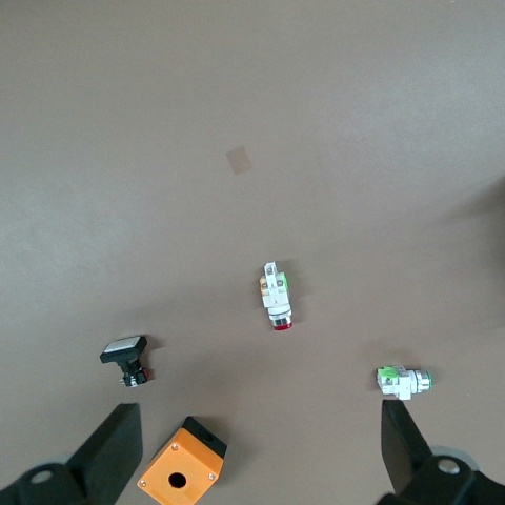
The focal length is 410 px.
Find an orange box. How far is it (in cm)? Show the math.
Pixel: (182, 469)
Endpoints: (162, 449), (208, 487)
Size in pixels = sqrt((208 - 162)^2 + (487 - 449)^2) = 60 px
True size: about 7.4 cm
Distance from the camera = focal length * true size / size in pixels = 410 * 7.4 / 60 = 50.6 cm
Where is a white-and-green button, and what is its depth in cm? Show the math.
Pixel: (405, 379)
Endpoints: (378, 383), (431, 383)
Size in pixels = 431 - 378 = 53 px
True size: about 6.7 cm
Distance from the camera = focal length * true size / size in pixels = 410 * 6.7 / 53 = 51.8 cm
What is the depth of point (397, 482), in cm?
12.8
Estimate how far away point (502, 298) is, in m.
0.520
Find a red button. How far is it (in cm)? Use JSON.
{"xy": [277, 299], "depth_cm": 49.0}
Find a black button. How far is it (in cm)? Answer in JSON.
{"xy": [126, 357], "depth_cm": 50.8}
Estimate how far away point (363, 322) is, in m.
0.529
